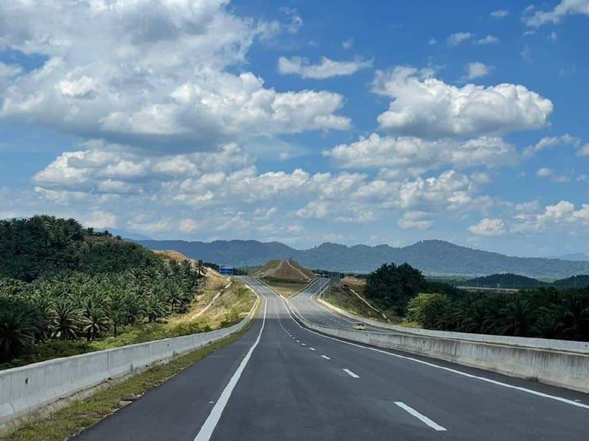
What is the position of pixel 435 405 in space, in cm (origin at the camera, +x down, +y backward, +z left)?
(361, -1211, -275)

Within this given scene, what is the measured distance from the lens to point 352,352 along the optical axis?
3127cm

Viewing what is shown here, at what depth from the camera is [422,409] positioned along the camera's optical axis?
11.5 metres

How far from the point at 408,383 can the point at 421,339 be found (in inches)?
625

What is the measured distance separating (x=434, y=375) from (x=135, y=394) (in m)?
8.82

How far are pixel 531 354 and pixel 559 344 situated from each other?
2461 cm

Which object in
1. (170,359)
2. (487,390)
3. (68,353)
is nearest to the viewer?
(487,390)

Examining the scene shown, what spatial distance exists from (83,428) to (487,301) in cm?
6916

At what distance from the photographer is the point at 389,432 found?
362 inches

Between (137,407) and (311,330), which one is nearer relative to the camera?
(137,407)

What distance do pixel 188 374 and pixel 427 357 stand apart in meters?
13.0

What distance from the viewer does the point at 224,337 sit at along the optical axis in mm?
58531

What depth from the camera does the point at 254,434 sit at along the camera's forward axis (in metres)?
9.11

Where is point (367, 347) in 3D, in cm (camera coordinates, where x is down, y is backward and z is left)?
(803, -3934, -463)

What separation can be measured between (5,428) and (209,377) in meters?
9.69

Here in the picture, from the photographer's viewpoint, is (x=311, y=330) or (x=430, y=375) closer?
(x=430, y=375)

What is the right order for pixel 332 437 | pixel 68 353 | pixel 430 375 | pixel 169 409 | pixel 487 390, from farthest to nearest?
pixel 68 353 > pixel 430 375 > pixel 487 390 > pixel 169 409 > pixel 332 437

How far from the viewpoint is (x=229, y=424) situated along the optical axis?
9.92 metres

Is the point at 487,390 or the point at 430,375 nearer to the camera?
the point at 487,390

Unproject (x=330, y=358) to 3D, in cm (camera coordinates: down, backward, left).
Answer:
(606, -2728, -160)

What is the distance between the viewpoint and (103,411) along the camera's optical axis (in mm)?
11320

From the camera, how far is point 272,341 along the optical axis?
48.4 metres

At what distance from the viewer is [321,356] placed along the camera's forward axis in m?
28.9
